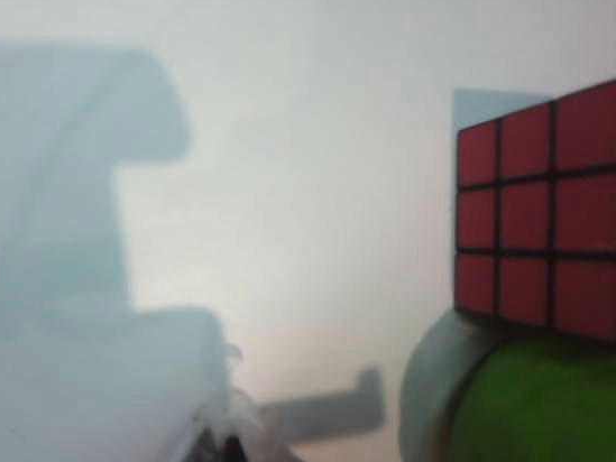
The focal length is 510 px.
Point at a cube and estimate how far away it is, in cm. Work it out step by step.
Pixel: (524, 201)
Edges: (524, 183), (524, 248)
Span in pixels = 248 - 183 = 65 px
Physical span ≈ 1.7 cm
Distance from the camera = focal length · physical span / span in pixels = 510 · 1.7 / 65 = 13.3 cm
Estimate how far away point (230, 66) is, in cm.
14.0
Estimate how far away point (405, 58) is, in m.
0.154
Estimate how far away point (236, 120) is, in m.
0.141
